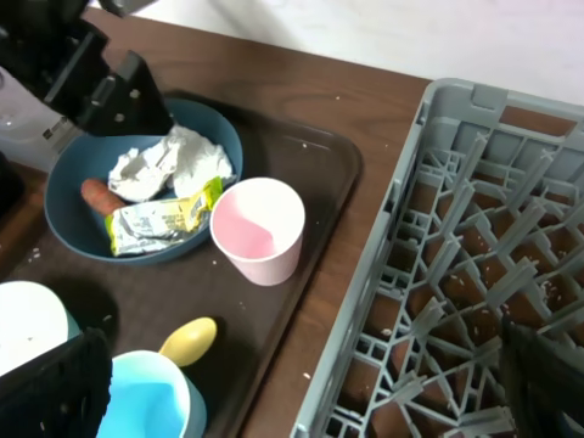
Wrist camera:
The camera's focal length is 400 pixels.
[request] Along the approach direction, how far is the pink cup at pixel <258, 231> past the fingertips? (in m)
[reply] Close to 0.258 meters.
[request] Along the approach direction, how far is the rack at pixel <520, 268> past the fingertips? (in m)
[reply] Close to 0.167 meters.
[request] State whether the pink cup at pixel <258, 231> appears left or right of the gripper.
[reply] My answer: left.
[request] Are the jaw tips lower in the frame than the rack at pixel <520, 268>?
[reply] Yes.
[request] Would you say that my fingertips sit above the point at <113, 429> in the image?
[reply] Yes.
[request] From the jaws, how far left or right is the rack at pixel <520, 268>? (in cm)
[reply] Looks like 15.7 centimeters to the right.
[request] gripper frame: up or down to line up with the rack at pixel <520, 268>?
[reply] In the gripper's own frame, the vertical direction toward the rack at pixel <520, 268> is down.
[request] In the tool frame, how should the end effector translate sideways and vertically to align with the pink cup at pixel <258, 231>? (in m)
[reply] Go 0.037 meters to the left and 0.095 meters down.
